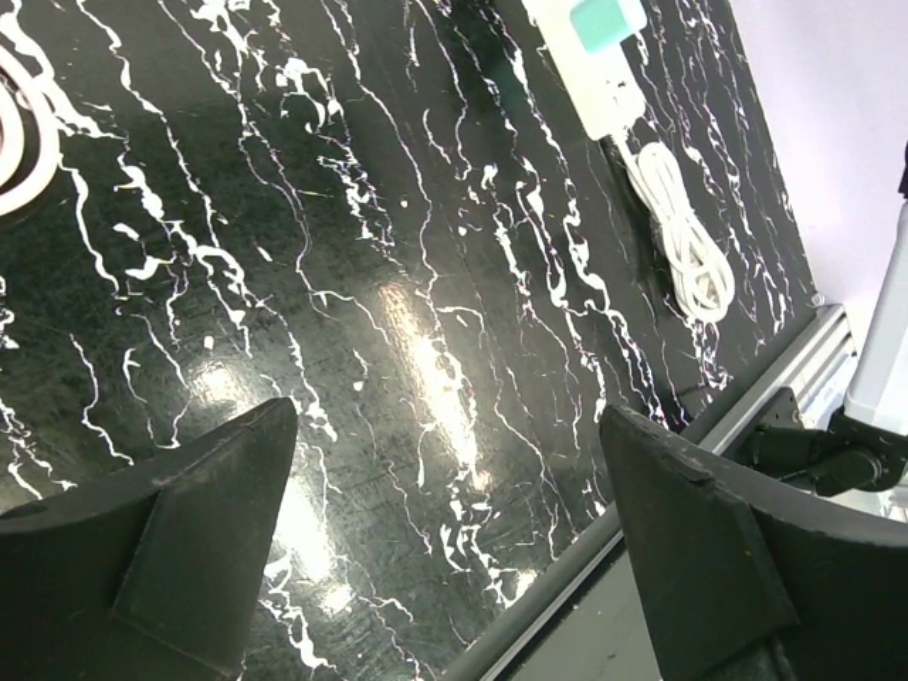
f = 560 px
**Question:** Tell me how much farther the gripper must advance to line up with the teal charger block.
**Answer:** 38.5 cm.

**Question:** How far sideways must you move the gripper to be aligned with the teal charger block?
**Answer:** Right by 11.4 cm.

